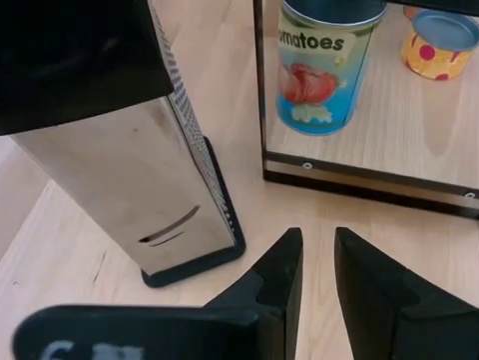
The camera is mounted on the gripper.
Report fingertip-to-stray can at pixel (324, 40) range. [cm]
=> 13.7
